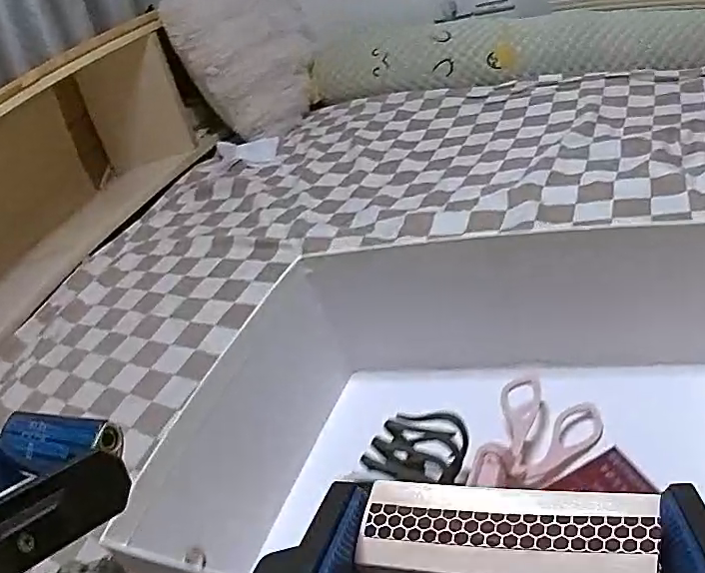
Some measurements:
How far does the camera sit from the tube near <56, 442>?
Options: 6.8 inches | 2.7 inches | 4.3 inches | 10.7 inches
6.8 inches
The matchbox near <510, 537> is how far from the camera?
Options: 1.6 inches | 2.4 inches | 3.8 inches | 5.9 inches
3.8 inches
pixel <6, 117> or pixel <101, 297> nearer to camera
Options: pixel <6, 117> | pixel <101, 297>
pixel <101, 297>
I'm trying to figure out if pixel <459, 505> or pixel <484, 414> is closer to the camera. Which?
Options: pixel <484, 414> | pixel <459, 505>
pixel <459, 505>
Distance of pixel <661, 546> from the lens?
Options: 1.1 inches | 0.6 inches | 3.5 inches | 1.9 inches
3.5 inches
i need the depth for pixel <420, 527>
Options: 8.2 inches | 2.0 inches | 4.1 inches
4.1 inches
